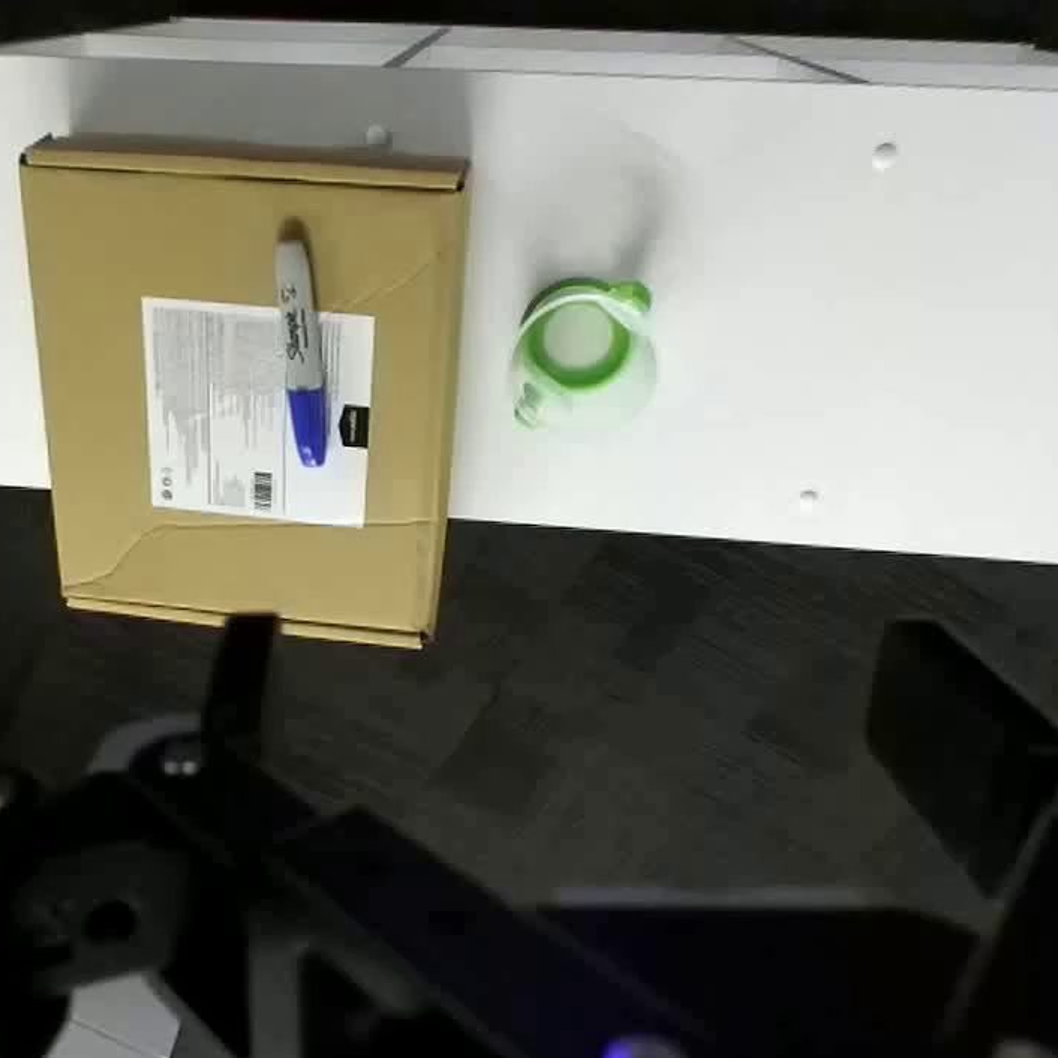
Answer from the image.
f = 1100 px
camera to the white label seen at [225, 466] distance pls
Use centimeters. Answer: About 69.1 cm from the camera.
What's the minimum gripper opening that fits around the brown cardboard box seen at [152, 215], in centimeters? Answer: Close to 25.3 cm.
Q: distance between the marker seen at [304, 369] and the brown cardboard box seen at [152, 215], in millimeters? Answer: About 122 mm.
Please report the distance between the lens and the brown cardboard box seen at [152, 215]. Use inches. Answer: Close to 24.6 in.
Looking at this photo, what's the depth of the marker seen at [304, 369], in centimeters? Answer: Roughly 64.9 cm from the viewpoint.
